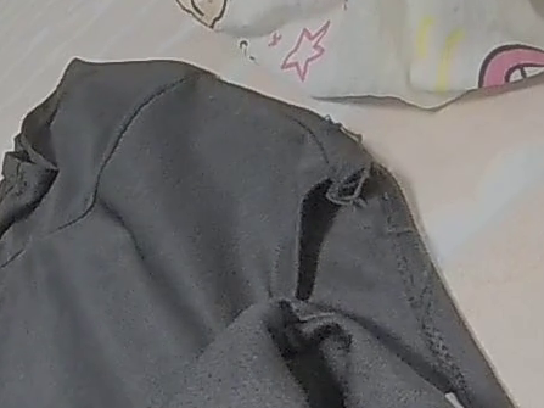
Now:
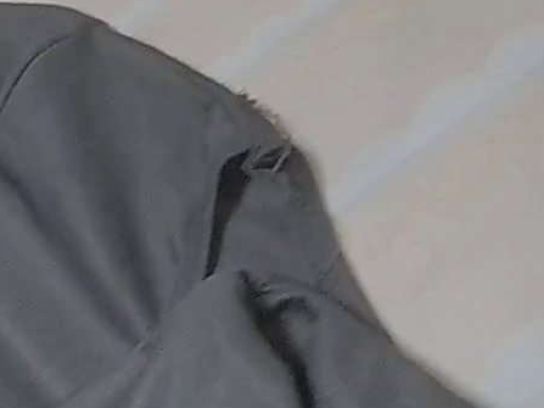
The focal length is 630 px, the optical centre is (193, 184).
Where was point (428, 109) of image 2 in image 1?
out of view
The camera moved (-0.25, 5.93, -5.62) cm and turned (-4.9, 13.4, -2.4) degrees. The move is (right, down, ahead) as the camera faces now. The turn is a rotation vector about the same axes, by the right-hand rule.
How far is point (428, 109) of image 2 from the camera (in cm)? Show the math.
In image 1: out of view, so can't triangulate
Estimated depth ≈ 18.7 cm
